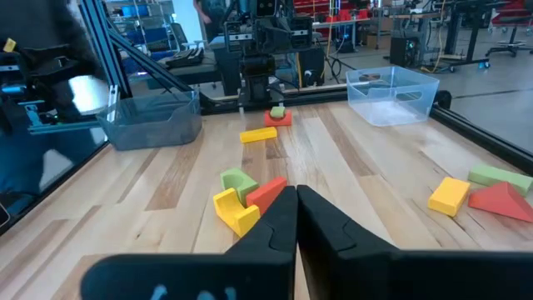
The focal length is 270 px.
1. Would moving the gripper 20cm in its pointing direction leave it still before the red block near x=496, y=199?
nope
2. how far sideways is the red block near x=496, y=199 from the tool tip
right by 24.9cm
